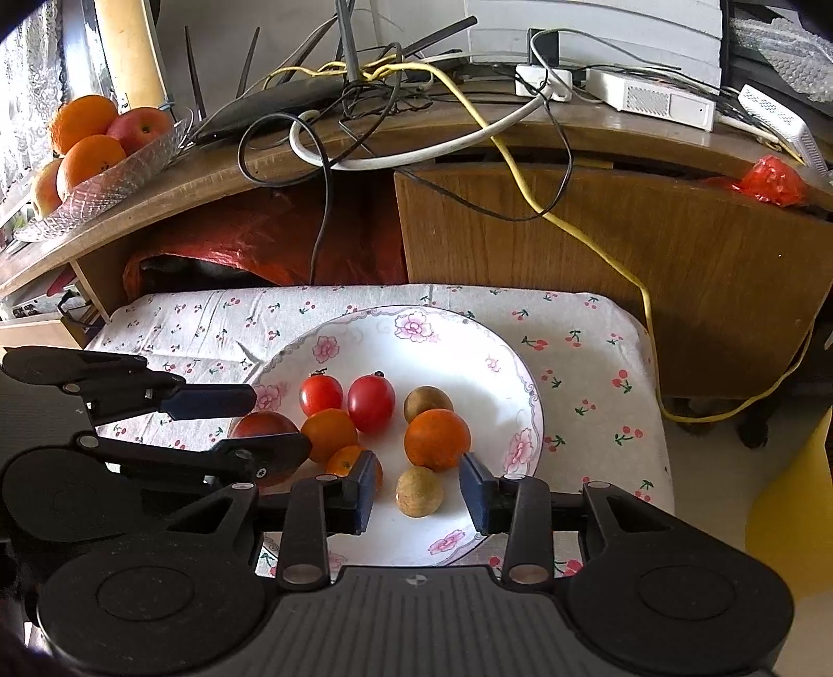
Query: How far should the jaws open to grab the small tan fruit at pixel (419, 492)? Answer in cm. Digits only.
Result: 2.4
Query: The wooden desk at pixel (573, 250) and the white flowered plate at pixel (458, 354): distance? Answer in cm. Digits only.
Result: 12.4
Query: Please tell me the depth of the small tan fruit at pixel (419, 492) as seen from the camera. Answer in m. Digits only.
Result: 0.181
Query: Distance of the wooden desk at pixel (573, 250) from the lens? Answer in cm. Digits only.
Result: 26.8
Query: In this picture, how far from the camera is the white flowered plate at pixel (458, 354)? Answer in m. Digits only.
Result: 0.248
